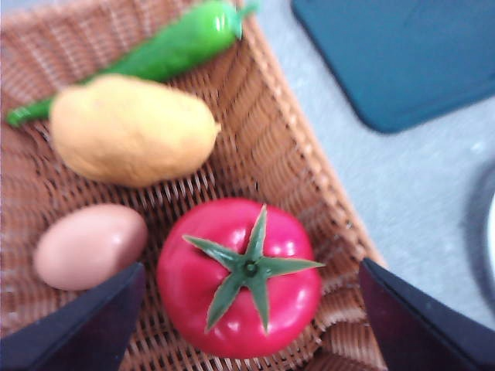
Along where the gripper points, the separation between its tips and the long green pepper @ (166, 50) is 0.139 m.
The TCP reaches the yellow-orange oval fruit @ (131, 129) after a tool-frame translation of 0.068 m left, 0.033 m up and 0.086 m forward.
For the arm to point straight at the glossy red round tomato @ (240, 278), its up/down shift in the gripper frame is 0.021 m down.
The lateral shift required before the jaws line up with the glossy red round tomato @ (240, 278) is 0.006 m left.
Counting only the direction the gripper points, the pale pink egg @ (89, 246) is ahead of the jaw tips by 0.060 m.
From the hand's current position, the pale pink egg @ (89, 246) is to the left.
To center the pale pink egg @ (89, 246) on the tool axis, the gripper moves 0.088 m left and 0.025 m down.
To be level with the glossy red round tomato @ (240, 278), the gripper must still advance 0.025 m.
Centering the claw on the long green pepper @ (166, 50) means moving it 0.057 m left and 0.073 m up.
